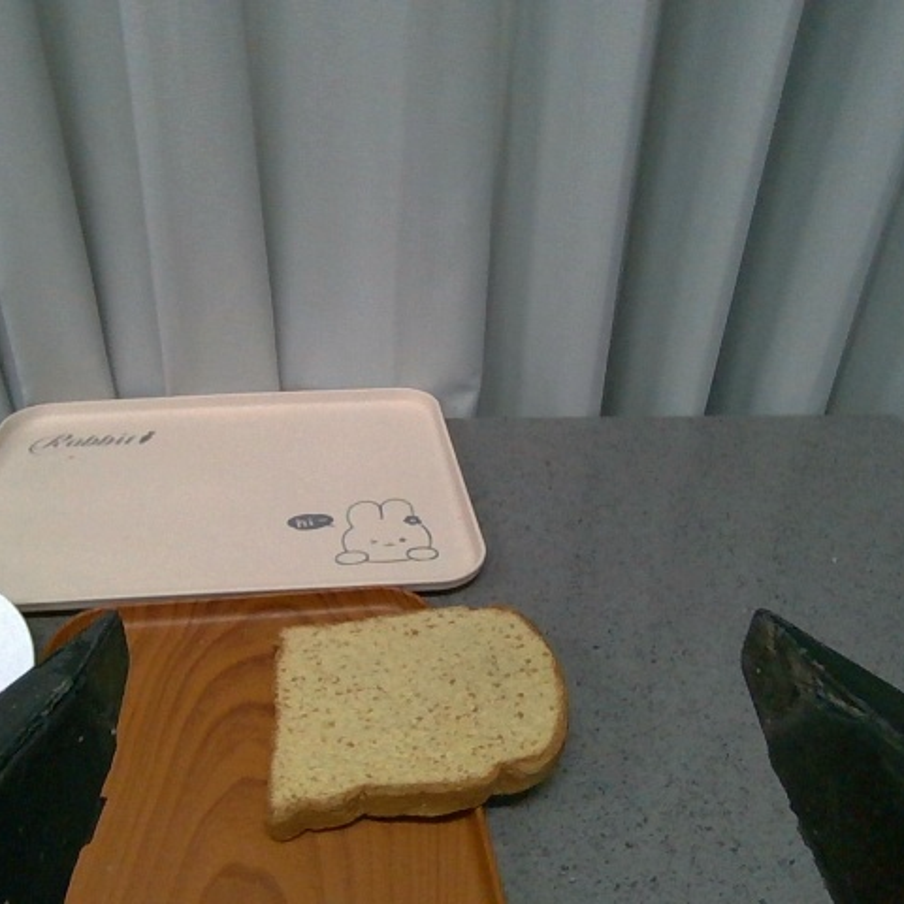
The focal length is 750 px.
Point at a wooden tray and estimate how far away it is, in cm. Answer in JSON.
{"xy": [179, 837], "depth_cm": 33.2}
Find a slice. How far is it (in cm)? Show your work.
Pixel: (419, 714)
Edge pixels: (276, 734), (565, 699)
Size in the image = √((565 − 276)² + (734 − 699)²) = 291 px
True size ≈ 13.8 cm
Depth = focal length × true size ÷ size in the image = 750 × 13.8 ÷ 291 = 35.6 cm
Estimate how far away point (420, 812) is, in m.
0.331
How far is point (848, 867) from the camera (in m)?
0.081
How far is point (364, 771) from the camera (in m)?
0.333
